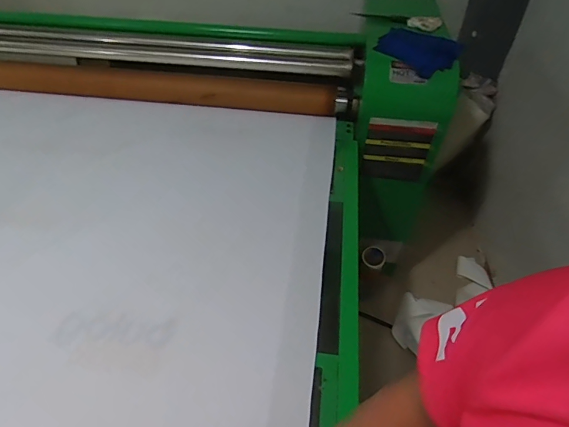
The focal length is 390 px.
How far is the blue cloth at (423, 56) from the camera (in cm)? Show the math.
Edges: (389, 30), (451, 67)
True size: about 23.0 cm
Size in pixels = sqrt((451 - 389)^2 + (67 - 30)^2) = 72 px
Depth = focal length * true size / size in pixels = 390 * 23.0 / 72 = 124.6 cm
